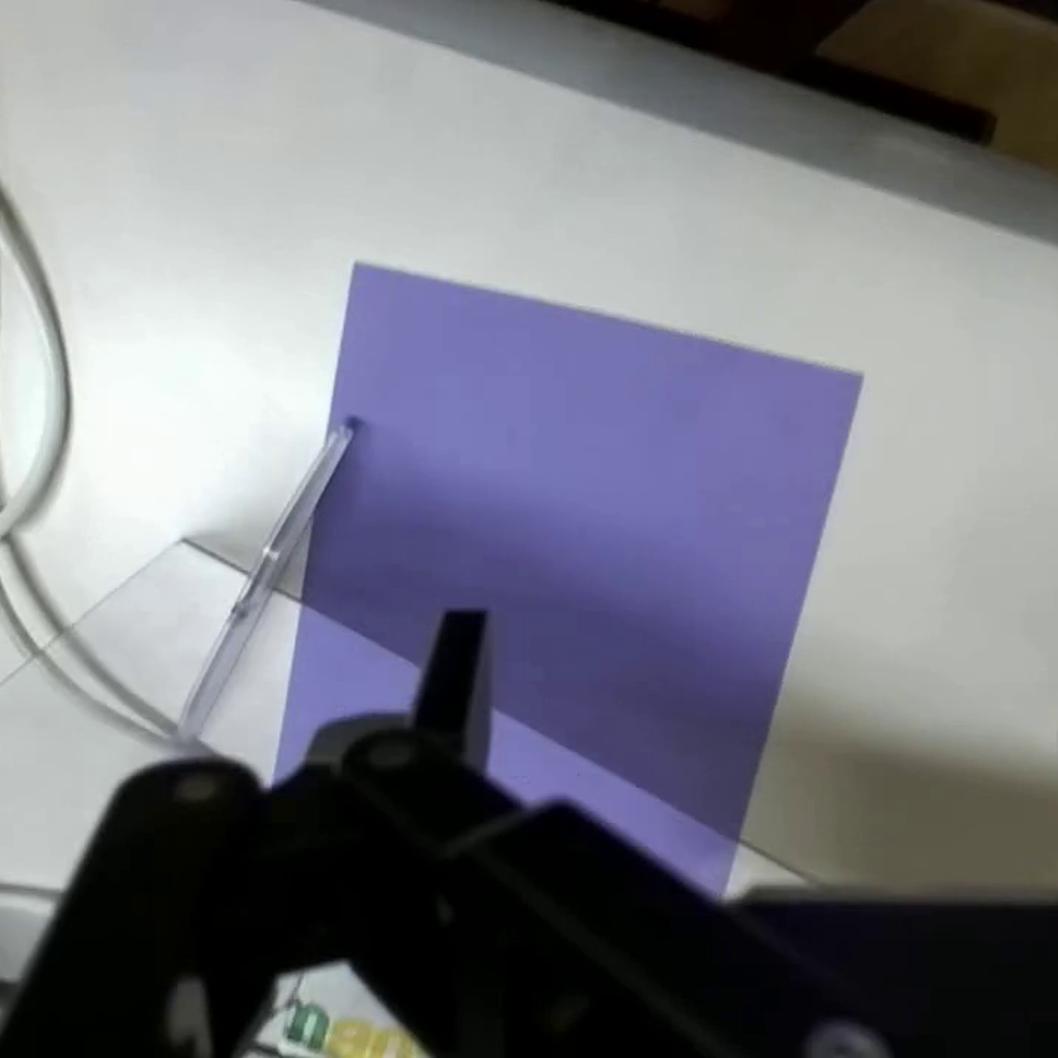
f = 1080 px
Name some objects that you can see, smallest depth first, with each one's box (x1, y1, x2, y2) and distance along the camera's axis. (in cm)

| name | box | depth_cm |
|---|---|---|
| clear plastic pen | [175, 423, 354, 745] | 55.7 |
| purple paper sheet | [279, 266, 860, 861] | 56.3 |

